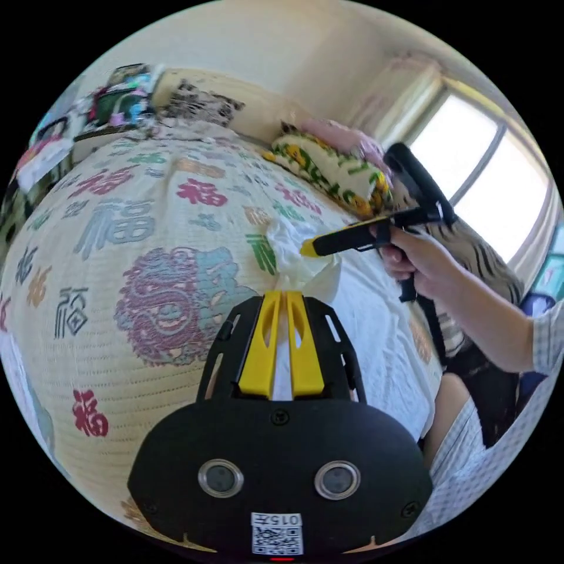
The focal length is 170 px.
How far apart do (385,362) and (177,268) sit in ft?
1.297

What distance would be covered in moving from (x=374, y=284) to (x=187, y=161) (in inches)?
28.02

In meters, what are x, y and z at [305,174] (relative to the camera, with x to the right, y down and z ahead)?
(0.131, -0.757, 0.943)

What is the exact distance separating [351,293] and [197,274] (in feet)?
0.990

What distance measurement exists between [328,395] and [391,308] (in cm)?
43.8

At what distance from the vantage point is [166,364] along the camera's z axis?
0.130 m

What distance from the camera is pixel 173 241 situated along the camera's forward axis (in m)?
0.213

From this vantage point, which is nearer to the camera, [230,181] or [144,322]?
[144,322]

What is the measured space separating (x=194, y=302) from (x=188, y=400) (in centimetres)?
11.2

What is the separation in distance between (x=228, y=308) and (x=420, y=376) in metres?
0.478

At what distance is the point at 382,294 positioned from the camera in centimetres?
41.9

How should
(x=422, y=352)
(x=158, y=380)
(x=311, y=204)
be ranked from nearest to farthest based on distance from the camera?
1. (x=158, y=380)
2. (x=422, y=352)
3. (x=311, y=204)

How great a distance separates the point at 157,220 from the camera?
0.712 feet

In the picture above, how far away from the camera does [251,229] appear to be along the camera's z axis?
1.060 ft

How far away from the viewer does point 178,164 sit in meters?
0.364

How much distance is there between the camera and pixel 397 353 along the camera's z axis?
30.7 centimetres

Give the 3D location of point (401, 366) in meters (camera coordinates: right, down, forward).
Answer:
(0.259, 0.175, 0.290)

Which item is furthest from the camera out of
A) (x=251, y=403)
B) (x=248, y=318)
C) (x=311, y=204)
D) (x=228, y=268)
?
(x=311, y=204)

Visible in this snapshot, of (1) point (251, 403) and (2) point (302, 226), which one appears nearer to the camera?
(1) point (251, 403)

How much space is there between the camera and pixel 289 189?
2.076 feet

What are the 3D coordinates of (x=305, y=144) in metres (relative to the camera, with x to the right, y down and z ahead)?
(0.141, -0.996, 0.888)

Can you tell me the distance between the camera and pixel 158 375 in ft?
0.392
